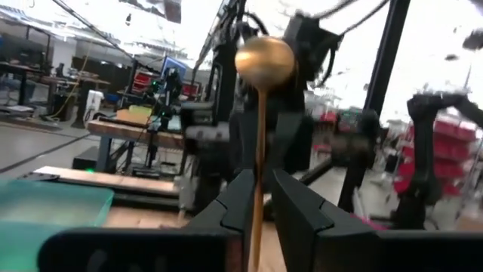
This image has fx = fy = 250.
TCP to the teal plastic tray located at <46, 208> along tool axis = 23.5 centimetres
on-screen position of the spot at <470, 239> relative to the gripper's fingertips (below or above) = below
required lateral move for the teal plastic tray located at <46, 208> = left
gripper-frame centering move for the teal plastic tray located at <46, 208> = left by 33.3 centimetres, then down by 18.7 centimetres
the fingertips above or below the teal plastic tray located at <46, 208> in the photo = above
